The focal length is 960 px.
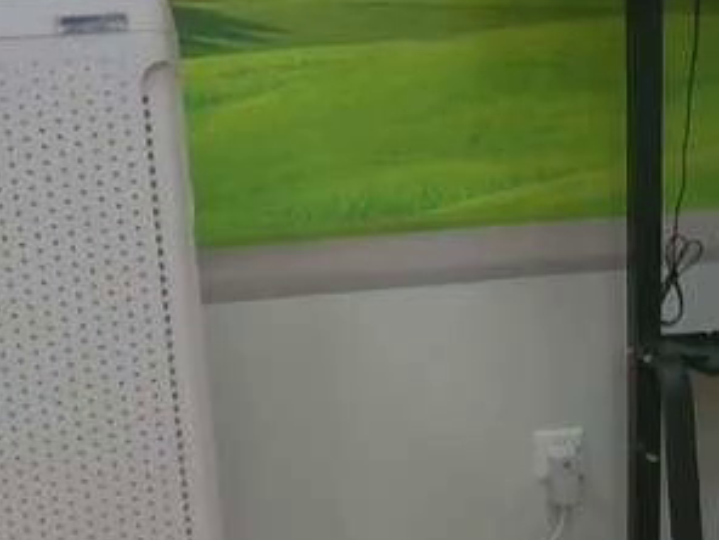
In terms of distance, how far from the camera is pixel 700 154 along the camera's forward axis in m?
1.573

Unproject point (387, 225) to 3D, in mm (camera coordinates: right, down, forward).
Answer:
(41, -66, 1520)

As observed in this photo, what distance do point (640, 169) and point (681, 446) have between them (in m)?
0.406

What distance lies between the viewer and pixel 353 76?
1495 mm

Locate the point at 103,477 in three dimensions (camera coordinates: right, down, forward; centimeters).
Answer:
(-27.7, 22.3, 100.6)

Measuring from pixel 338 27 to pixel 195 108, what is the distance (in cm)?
24.5

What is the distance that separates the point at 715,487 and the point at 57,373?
3.787 ft

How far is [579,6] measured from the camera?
1.529 m

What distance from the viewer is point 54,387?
992mm

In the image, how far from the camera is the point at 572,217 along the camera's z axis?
155.5 centimetres

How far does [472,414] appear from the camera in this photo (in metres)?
1.563

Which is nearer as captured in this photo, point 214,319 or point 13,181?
point 13,181

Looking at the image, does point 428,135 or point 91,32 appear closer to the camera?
point 91,32

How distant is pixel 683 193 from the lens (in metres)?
1.575

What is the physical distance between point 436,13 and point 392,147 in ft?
0.676

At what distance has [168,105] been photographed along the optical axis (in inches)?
39.38

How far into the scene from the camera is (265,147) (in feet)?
4.878

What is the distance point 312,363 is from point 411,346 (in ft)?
0.531

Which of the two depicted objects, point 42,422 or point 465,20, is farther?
point 465,20

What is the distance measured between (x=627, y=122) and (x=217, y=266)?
2.113 feet

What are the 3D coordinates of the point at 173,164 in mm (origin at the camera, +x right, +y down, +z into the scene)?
(-193, -107, 1007)
